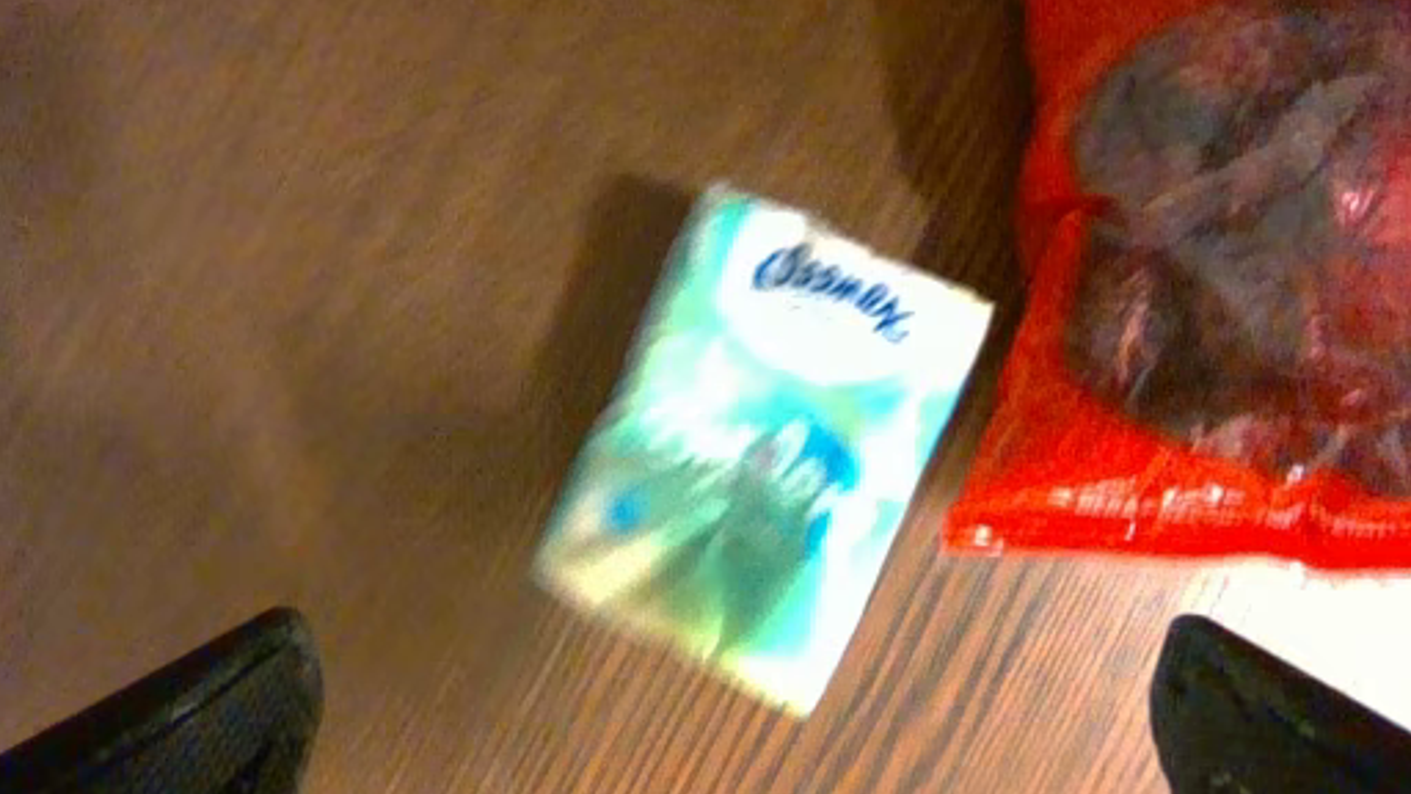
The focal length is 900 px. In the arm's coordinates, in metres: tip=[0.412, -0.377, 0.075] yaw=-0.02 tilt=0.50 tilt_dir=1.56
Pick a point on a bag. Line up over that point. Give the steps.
Bag: at (1310, 379)
Spot straight below the gripper: (731, 575)
Gap right in the image ≈ 0.086 m
Gap up in the image ≈ 0.032 m
Image right, in the arm's axes = (cos(yaw), sin(yaw)) = (cos(-0.02), sin(-0.02)) = (1.000, -0.020)
Image up, in the arm's axes = (-sin(yaw), cos(yaw)) = (0.020, 1.000)
Move = gap right × image right + gap up × image up = 0.086 × (1.000, -0.020) + 0.032 × (0.020, 1.000) = (0.087, 0.030) m
Goal = tip + move = (0.412, -0.377) + (0.087, 0.030) = (0.499, -0.347) m
Length of the move = √(0.087² + 0.030²) = 0.092 m
Lined up to begin with (within 0.02 m)? 0.092 ≥ 0.02, so no
